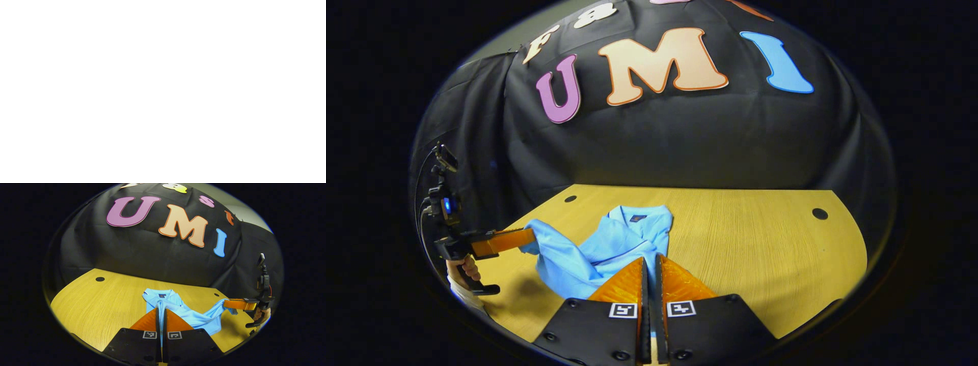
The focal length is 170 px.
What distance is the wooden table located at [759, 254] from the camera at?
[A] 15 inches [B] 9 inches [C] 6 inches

B

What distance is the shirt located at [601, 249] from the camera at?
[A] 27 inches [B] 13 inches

B

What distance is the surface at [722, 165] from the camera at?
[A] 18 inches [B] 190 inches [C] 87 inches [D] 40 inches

A

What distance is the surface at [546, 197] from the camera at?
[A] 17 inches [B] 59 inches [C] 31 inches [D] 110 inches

C

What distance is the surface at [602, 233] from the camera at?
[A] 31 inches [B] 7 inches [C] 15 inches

C

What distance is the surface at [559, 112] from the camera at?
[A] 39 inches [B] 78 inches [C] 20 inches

C

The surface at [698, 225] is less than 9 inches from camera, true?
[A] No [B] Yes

A

